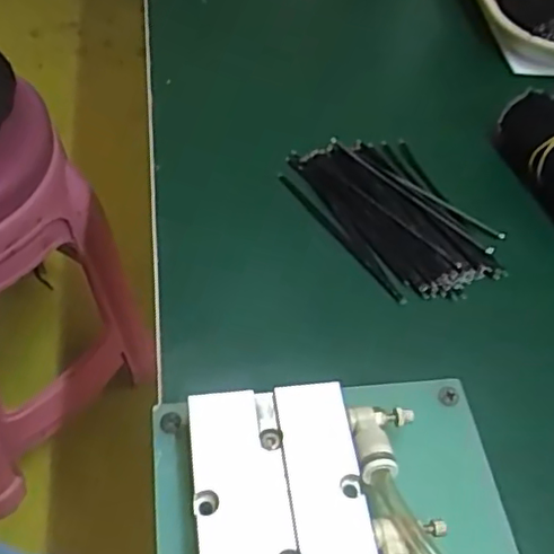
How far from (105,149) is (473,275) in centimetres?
148.3

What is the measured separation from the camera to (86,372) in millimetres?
938

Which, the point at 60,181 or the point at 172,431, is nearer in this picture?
the point at 172,431

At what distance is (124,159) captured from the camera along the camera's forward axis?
167.5 centimetres

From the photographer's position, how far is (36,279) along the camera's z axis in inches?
48.02

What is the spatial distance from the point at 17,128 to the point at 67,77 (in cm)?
106.6

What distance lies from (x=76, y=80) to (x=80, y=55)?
6.5 cm

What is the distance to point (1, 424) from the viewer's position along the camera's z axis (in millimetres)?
860

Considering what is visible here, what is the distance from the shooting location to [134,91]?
1.649m

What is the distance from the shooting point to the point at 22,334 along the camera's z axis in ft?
3.999

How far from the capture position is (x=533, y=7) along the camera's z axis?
485 mm

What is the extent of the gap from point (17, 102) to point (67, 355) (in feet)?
1.984

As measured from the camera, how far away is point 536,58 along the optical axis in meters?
0.445

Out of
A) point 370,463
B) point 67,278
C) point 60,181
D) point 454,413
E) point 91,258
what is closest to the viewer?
point 370,463

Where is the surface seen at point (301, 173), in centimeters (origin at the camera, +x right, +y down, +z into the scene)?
(1.3, -5.5, 36.5)

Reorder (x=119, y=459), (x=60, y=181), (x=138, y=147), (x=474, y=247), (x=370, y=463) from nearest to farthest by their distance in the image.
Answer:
(x=370, y=463) → (x=474, y=247) → (x=60, y=181) → (x=119, y=459) → (x=138, y=147)

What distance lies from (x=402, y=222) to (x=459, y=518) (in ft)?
0.496

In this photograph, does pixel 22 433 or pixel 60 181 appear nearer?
pixel 60 181

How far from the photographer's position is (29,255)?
0.756m

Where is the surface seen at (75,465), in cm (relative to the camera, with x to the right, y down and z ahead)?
(-30.8, 28.7, 106.3)

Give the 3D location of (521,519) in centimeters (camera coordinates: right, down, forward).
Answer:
(9.1, 9.0, 26.4)

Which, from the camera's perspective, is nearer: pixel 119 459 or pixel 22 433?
pixel 22 433

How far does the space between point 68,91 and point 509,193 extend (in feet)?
5.035
